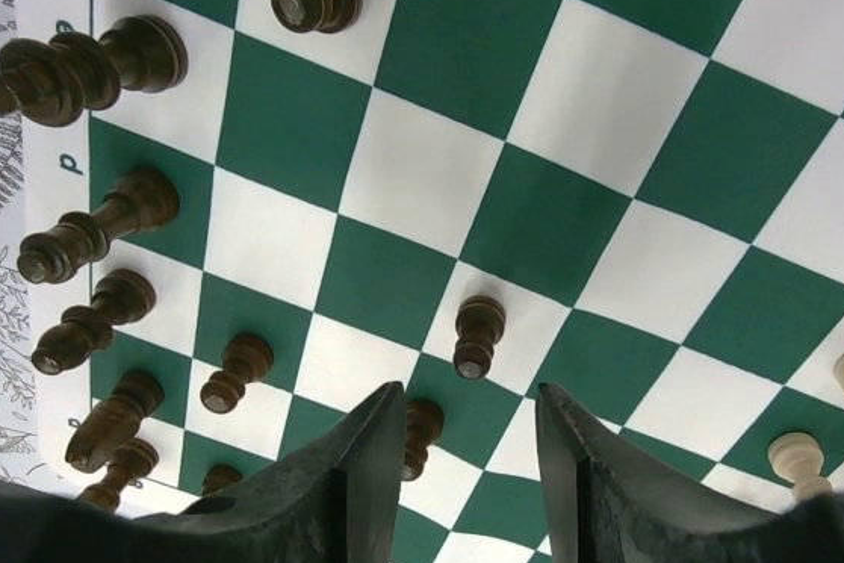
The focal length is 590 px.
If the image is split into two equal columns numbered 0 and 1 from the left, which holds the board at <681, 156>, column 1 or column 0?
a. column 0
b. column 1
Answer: b
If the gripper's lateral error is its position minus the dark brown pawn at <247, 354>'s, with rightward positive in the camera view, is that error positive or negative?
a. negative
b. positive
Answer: b
